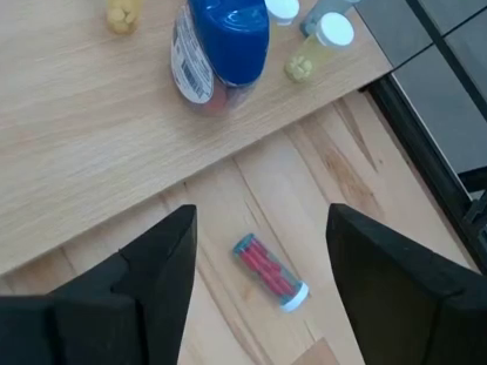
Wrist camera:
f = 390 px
Question: The slim vial at (x=289, y=289): left or right of the hand?
Answer: right

Question: What's the approach-axis offset to the slim vial at (x=289, y=289) from the fingertips (centimetres)? Leave out the unit.
Answer: 14.0

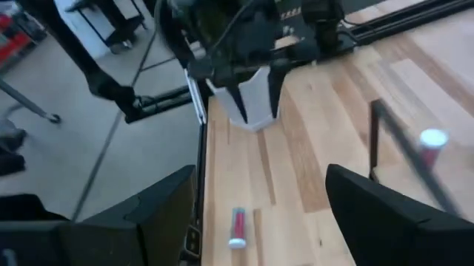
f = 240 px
Question: The white cap at (x=433, y=137): left or right of the hand?
Answer: right

Question: What's the approach-axis offset to the white cap at (x=433, y=137) from the fingertips (centimetres)? Leave out the unit.
Answer: 17.9

